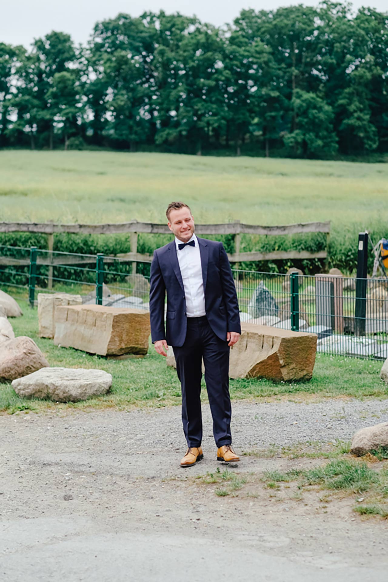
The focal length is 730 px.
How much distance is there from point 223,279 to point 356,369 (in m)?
4.31

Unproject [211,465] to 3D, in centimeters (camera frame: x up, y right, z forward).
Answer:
(-133, 13, 554)

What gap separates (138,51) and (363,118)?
21172mm

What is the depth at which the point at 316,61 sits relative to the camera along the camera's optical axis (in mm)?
55156

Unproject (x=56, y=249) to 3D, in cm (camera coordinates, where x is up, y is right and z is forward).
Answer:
(107, -352, 1870)

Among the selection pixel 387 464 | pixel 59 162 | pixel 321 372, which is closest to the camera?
pixel 387 464

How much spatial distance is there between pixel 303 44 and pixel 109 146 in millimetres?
17099

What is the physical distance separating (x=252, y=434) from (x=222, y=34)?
57183mm

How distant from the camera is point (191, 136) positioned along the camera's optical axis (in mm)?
56969

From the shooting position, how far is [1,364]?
8734 mm

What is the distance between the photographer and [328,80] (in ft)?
179

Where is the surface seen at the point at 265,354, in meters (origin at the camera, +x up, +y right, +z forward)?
(-0.74, 0.82, 8.48)

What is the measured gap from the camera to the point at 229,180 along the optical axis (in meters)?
35.4

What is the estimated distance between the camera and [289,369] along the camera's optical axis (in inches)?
333

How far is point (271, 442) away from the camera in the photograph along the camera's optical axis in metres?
6.09

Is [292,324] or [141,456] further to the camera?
[292,324]

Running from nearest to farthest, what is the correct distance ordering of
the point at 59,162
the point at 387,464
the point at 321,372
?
the point at 387,464
the point at 321,372
the point at 59,162

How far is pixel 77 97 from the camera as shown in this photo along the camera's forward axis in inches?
2242

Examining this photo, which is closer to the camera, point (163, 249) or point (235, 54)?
point (163, 249)

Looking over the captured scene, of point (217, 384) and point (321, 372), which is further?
point (321, 372)

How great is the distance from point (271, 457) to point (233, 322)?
1.10 metres

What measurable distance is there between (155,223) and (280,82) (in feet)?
125

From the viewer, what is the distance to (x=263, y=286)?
1262 cm
